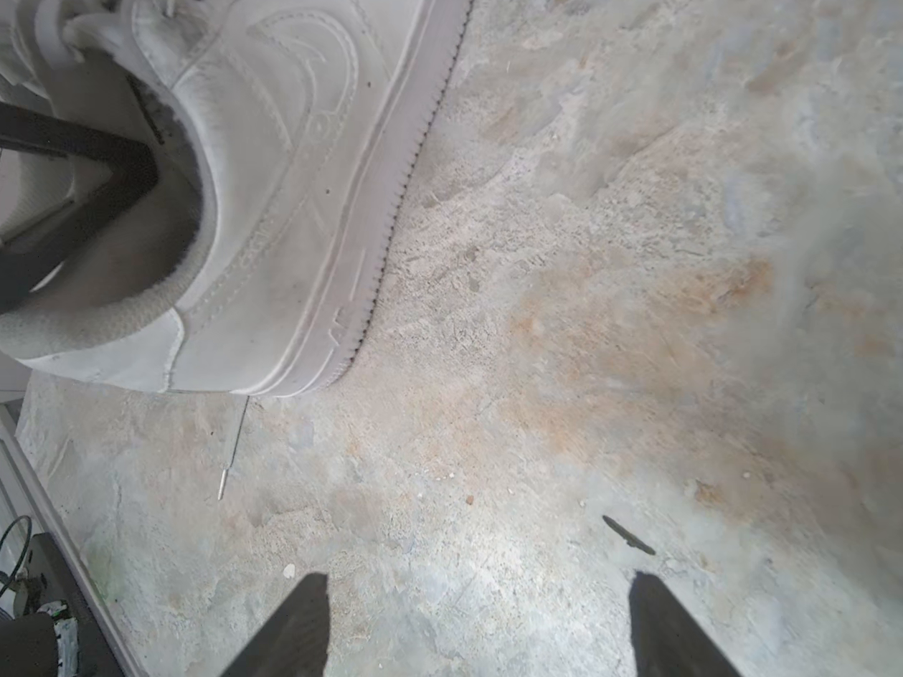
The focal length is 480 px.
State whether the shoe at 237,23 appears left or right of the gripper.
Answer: left
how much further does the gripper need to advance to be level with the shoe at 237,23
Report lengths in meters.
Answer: About 0.127 m.
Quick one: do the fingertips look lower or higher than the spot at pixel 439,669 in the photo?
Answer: Higher.
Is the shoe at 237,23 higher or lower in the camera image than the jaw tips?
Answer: Higher.
